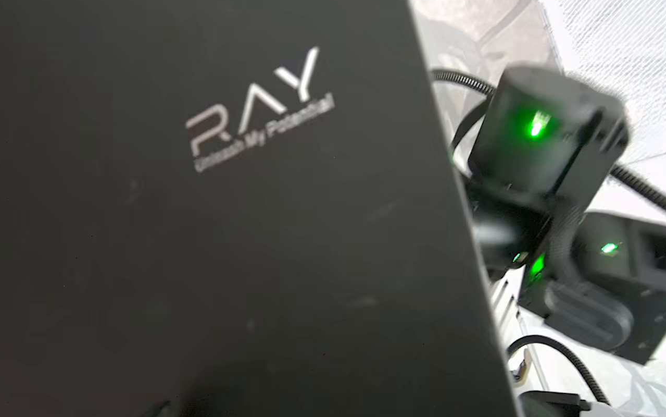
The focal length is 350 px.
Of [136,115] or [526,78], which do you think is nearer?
[136,115]

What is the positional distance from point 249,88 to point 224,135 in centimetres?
1.2

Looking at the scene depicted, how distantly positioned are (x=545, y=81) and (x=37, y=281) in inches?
9.57

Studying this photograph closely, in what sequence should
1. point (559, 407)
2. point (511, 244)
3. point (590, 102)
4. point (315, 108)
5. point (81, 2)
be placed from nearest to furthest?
point (315, 108) < point (81, 2) < point (590, 102) < point (511, 244) < point (559, 407)

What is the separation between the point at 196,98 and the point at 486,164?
0.174 metres

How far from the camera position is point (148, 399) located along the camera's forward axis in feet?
0.327

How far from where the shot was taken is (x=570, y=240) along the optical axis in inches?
7.94

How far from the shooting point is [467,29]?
0.555 m

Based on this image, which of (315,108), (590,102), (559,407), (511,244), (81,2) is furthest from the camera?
(559,407)

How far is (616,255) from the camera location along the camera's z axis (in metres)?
0.200

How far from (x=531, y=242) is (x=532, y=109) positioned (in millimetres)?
88

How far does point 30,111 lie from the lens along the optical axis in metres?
0.111

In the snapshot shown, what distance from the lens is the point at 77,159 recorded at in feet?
0.348

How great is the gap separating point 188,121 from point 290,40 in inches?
1.30

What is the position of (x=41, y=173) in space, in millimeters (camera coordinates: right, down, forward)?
(-89, -10, 111)

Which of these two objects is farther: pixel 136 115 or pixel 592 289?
pixel 592 289

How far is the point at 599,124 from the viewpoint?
0.175m

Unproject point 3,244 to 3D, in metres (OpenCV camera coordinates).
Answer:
(-0.108, 0.011, 0.118)

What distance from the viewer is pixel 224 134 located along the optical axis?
8.9 cm

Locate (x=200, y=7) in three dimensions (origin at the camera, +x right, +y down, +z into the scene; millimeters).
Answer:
(-32, -46, 89)

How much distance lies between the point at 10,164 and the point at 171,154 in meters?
0.063

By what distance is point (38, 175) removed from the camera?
11.1 cm
